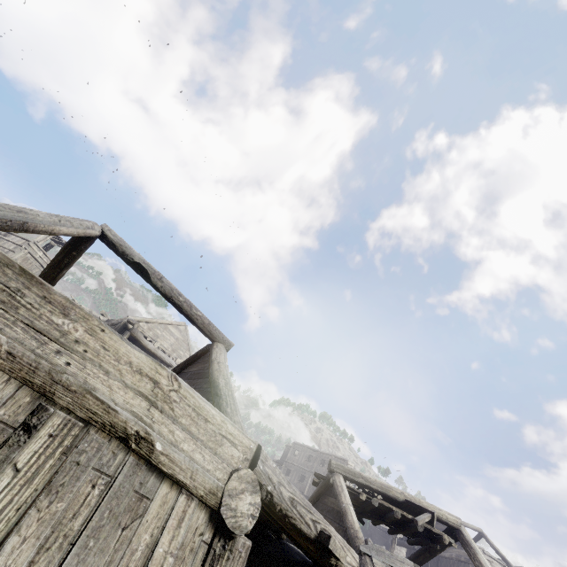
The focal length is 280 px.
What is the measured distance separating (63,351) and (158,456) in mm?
1449

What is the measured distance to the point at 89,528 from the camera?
2.53m

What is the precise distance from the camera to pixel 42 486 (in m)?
2.45

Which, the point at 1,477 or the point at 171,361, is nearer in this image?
the point at 1,477

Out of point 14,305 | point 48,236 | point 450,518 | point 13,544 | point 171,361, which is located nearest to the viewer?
point 13,544

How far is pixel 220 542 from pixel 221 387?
8.19 ft

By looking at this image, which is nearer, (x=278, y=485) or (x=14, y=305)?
(x=14, y=305)

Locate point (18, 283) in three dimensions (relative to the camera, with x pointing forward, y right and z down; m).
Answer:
(2.76, -2.59, 0.00)

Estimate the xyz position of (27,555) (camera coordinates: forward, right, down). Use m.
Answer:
(2.24, -2.03, 2.15)

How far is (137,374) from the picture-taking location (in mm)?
3182

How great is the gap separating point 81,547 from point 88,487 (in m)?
0.44

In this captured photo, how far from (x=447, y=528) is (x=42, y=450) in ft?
45.3

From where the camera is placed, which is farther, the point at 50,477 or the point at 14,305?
the point at 14,305

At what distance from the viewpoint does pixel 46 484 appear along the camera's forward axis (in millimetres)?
2473

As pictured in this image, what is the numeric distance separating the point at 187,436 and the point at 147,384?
76 cm

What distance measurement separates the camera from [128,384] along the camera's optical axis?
309 centimetres

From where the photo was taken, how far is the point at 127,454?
115 inches

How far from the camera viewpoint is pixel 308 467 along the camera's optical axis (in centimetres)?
4000

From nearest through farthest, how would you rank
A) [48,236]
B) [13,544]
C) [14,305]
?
1. [13,544]
2. [14,305]
3. [48,236]

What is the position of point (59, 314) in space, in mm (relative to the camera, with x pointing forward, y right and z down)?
(2895, -2284, 321)

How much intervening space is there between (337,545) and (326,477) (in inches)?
315

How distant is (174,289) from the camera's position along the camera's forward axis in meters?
8.38

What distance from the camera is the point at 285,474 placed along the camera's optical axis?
133 feet
